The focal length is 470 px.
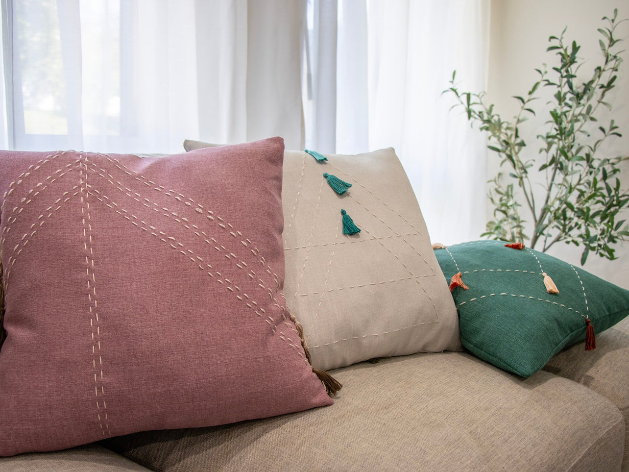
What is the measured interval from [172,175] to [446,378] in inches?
25.2

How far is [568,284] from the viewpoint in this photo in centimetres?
105

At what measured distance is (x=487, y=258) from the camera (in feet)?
3.75

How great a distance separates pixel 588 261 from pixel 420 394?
6.25ft

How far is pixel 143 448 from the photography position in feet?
2.52

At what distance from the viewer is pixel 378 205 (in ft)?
3.53

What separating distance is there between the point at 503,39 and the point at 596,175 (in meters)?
0.99

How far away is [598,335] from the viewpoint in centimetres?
114

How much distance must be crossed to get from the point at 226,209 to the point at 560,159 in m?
2.10

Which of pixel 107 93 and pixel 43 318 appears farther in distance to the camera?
pixel 107 93

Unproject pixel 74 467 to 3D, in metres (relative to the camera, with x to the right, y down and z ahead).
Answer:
(-0.32, 0.31, 0.63)

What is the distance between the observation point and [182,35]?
1.44 metres

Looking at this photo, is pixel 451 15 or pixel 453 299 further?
pixel 451 15

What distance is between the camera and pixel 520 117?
2.57 m

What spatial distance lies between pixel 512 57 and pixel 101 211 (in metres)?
2.53

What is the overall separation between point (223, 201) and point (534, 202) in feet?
7.45

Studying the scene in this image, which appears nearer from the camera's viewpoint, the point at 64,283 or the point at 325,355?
the point at 64,283

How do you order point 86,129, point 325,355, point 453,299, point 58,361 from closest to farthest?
point 58,361, point 325,355, point 453,299, point 86,129

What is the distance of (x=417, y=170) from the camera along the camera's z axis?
2.30 meters

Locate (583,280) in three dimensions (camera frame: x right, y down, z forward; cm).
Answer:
(62, 10, 108)

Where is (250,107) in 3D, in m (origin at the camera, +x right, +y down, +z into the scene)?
(-0.23, -0.45, 1.65)

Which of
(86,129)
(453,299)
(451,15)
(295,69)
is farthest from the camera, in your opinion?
(451,15)

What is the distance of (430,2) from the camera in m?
2.20
